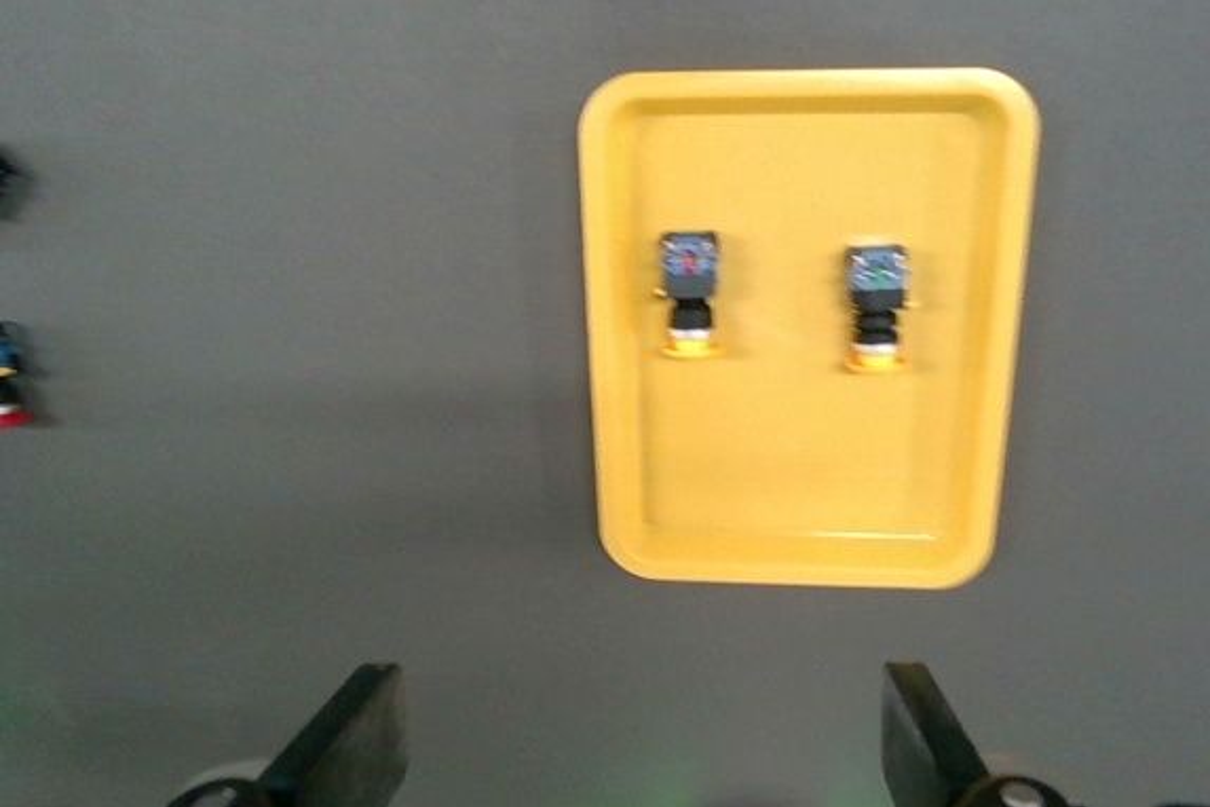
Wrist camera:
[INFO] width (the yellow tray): 26.4 centimeters
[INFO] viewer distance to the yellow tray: 56.9 centimeters
